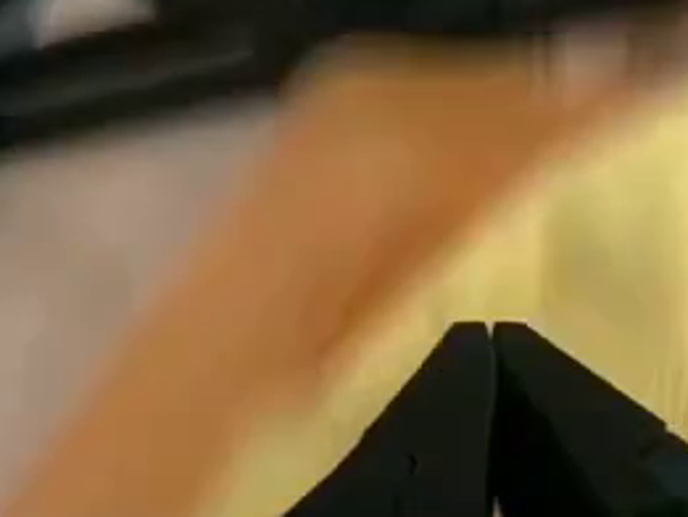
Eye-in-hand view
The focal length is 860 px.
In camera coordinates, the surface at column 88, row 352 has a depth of 336 millimetres.
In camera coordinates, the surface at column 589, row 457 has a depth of 69 millimetres.
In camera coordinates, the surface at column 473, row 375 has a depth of 88 millimetres.
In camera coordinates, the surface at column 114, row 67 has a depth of 425 millimetres.
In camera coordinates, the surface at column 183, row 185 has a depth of 373 millimetres.
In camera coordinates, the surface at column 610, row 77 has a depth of 313 millimetres.
